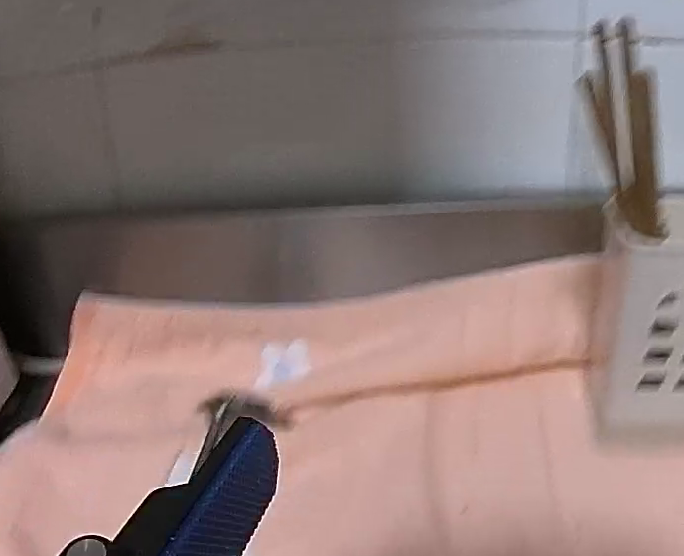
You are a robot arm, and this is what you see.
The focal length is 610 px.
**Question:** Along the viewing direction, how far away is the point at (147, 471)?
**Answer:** The depth is 33.1 centimeters.

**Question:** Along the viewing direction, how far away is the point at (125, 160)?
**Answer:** The depth is 42.3 centimeters.

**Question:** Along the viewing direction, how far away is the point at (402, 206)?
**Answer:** The depth is 39.2 centimeters.

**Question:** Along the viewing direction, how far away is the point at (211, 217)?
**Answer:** The depth is 40.8 centimeters.

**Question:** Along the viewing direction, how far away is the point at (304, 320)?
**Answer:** The depth is 42.9 centimeters.

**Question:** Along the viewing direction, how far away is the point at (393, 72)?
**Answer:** The depth is 37.6 centimeters.

